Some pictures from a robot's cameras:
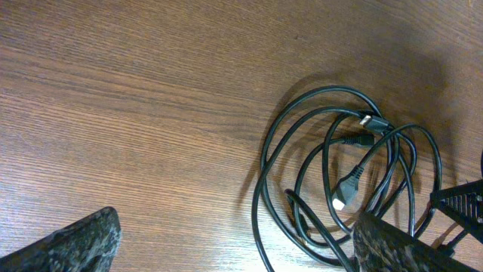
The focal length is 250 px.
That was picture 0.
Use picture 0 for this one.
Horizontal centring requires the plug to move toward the left.
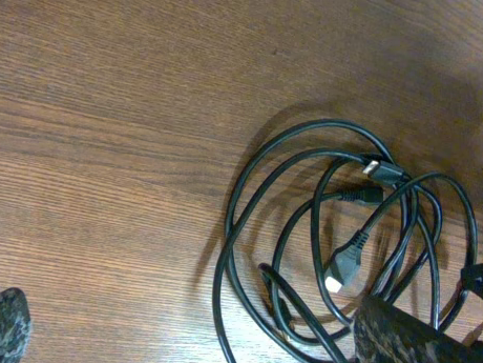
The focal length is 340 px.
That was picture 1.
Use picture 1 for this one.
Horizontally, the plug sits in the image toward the right.
